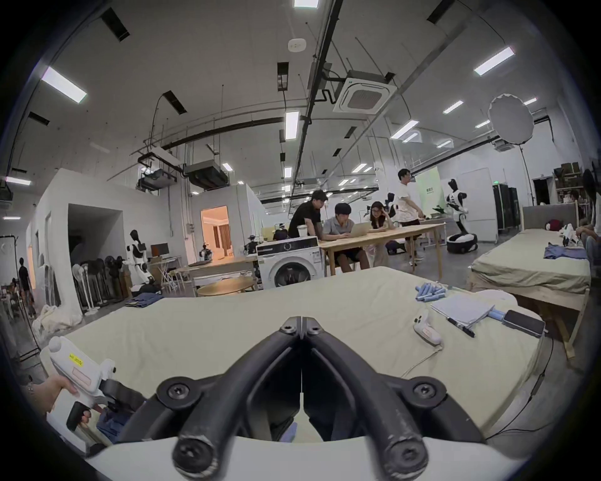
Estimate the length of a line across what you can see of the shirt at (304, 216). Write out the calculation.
Real size ≈ 46.9 cm
Opposite edges: (288, 228), (316, 209)
Apparent size = √((316 − 288)² + (228 − 209)²) = 34 px
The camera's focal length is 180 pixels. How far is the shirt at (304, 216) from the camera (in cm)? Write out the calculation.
Distance from the camera = focal length × real size / apparent size = 180 × 46.9 / 34 = 248.3 cm
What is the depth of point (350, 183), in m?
9.240
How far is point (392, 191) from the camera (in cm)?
609.5
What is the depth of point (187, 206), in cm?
578.9
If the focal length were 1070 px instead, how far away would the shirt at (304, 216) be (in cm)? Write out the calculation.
Distance from the camera = focal length × real size / apparent size = 1070 × 46.9 / 34 = 1476.0 cm
